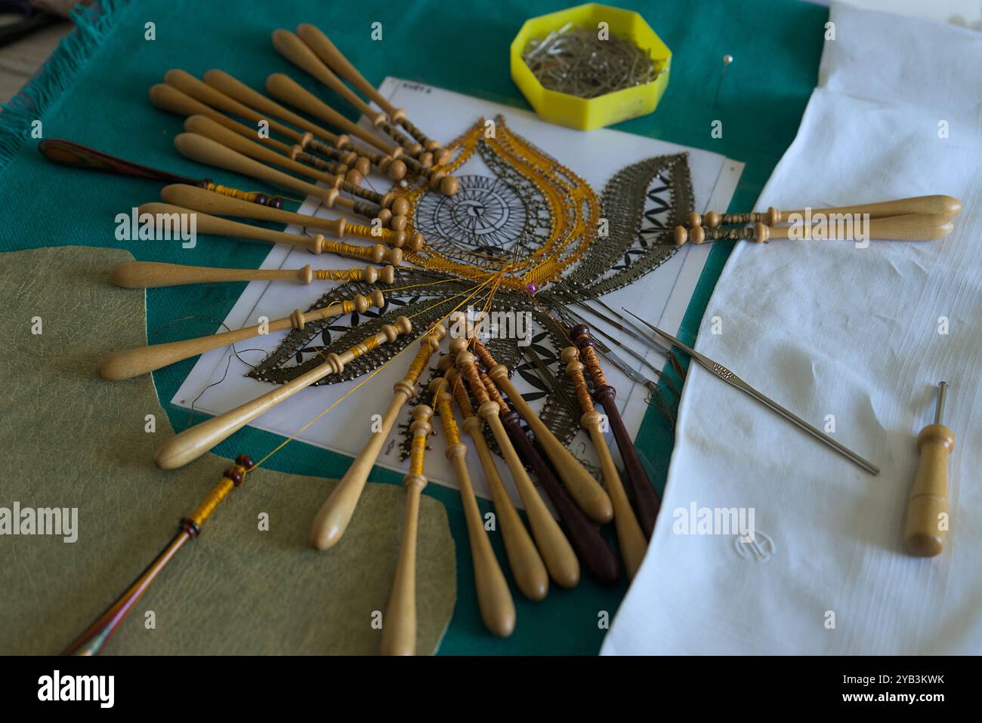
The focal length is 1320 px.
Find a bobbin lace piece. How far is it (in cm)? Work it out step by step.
Position in the image: (516, 245)
Opposite edges: (248, 375), (688, 175)
Span in pixels = √((688 − 248)² + (375 − 175)²) = 483 px
Physical span ≈ 18.5 cm
Depth = focal length × physical span ÷ span in pixels = 1320 × 18.5 ÷ 483 = 50.6 cm
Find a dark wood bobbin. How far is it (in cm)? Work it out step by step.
Position in the image: (557, 493)
Opposite edges: (480, 373), (614, 582)
Span in pixels = √((614 − 480)² + (582 − 373)²) = 248 px
Physical span ≈ 7.9 cm
Depth = focal length × physical span ÷ span in pixels = 1320 × 7.9 ÷ 248 = 42.0 cm
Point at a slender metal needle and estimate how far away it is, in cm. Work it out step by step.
Position in the image: (762, 398)
Opposite edges: (622, 308), (878, 473)
Span in pixels = √((878 − 622)² + (473 − 308)²) = 305 px
Physical span ≈ 10.5 cm
Depth = focal length × physical span ÷ span in pixels = 1320 × 10.5 ÷ 305 = 45.4 cm
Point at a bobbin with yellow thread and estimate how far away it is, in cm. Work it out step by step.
Position in the image: (220, 340)
Opposite edges: (97, 370), (383, 297)
Span in pixels = √((383 − 97)² + (370 − 297)²) = 295 px
Physical span ≈ 10.4 cm
Depth = focal length × physical span ÷ span in pixels = 1320 × 10.4 ÷ 295 = 46.5 cm
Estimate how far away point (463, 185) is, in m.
0.525
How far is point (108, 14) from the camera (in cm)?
58.4
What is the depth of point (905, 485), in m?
0.432
